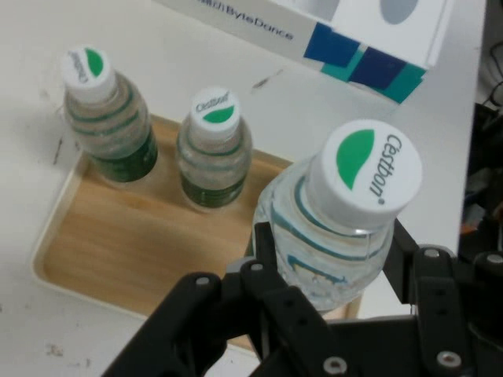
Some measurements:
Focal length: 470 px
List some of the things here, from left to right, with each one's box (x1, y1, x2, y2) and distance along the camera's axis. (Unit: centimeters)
- wooden tray: [33, 118, 289, 316], 45.6 cm
- white cardboard box: [156, 0, 454, 103], 47.2 cm

